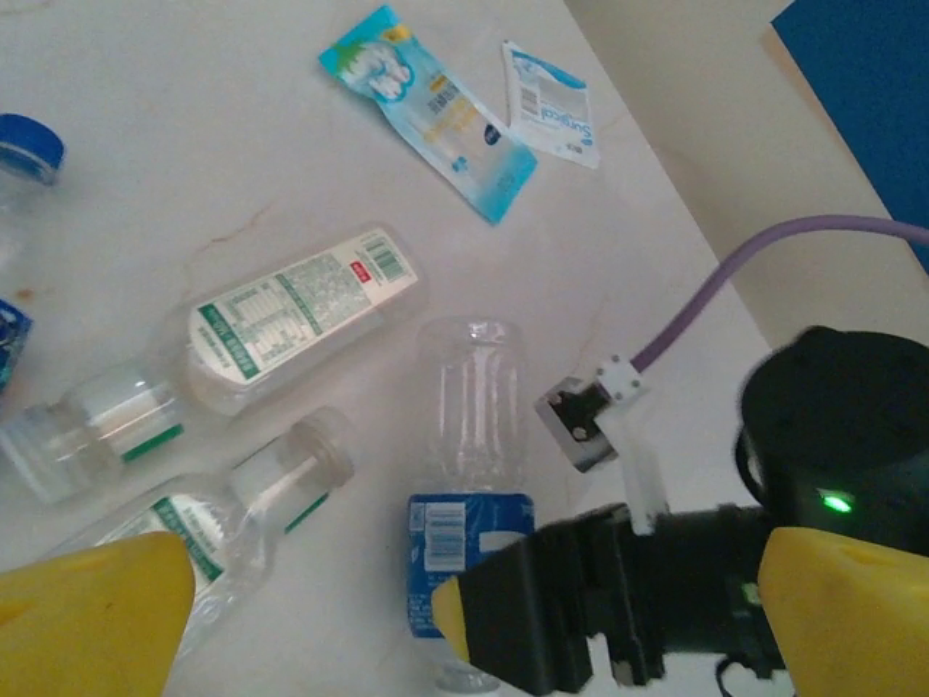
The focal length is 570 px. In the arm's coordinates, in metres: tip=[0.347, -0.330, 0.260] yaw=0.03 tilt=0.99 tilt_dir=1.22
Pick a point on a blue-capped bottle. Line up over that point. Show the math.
Blue-capped bottle: pixel (31, 145)
Spot straight below the gripper: (245, 597)
Gap right in the picture ≈ -0.133 m
Gap up in the picture ≈ 0.192 m
Picture right, in the arm's axes = (cos(yaw), sin(yaw)) = (cos(0.03), sin(0.03)) = (1.000, 0.030)
Picture up, in the arm's axes = (-sin(yaw), cos(yaw)) = (-0.030, 1.000)
Move = gap right × picture right + gap up × picture up = -0.133 × (1.000, 0.030) + 0.192 × (-0.030, 1.000) = (-0.139, 0.188) m
Goal = tip + move = (0.347, -0.330) + (-0.139, 0.188) = (0.208, -0.142) m
Length of the move = √((-0.139)² + 0.188²) = 0.234 m
Lined up before the move (within 0.02 m)? 0.234 ≥ 0.02, so no
